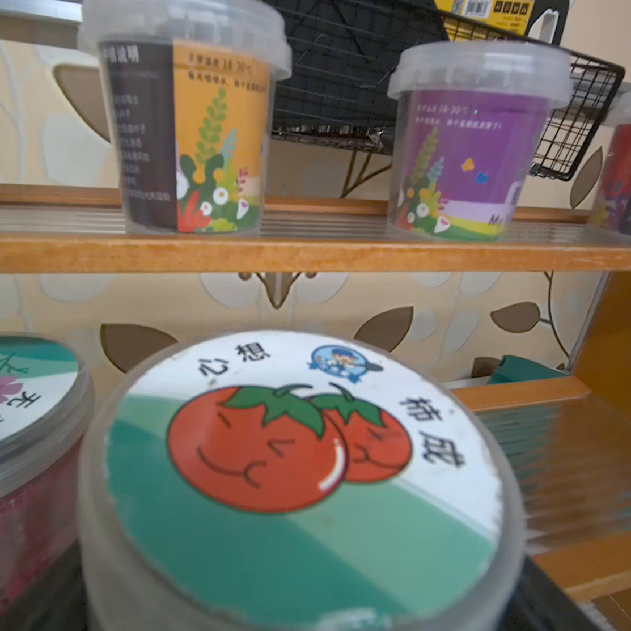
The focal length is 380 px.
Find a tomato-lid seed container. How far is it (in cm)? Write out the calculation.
Location: (300, 499)
Edges: (80, 491), (519, 491)
Apparent size = 519 - 80 = 439 px
True size ≈ 7.6 cm
Distance = focal length * true size / apparent size = 380 * 7.6 / 439 = 6.6 cm
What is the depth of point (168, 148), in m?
0.119
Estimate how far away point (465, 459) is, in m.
0.074
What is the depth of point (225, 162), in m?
0.126
